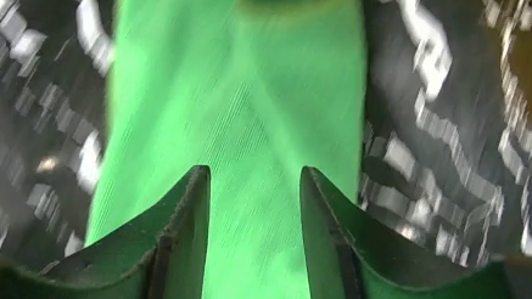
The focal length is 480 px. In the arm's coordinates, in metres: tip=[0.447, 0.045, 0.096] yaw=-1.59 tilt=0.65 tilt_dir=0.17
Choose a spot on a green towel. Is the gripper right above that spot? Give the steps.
Green towel: at (239, 69)
Where the gripper would land: (278, 122)
Error right in the image: about -0.017 m
Error up in the image: about 0.025 m
Image right, in the arm's axes = (cos(yaw), sin(yaw)) = (cos(-1.59), sin(-1.59)) = (-0.019, -1.000)
Image up, in the arm's axes = (-sin(yaw), cos(yaw)) = (1.000, -0.019)
Move = error right * image right + error up * image up = -0.017 * (-0.019, -1.000) + 0.025 * (1.000, -0.019) = (0.025, 0.017) m
Goal = tip + move = (0.447, 0.045) + (0.025, 0.017) = (0.472, 0.062) m
Distance to move = sqrt(0.025^2 + 0.017^2) = 0.030 m
Lined up (within 0.02 m)? 0.030 >= 0.02, so no
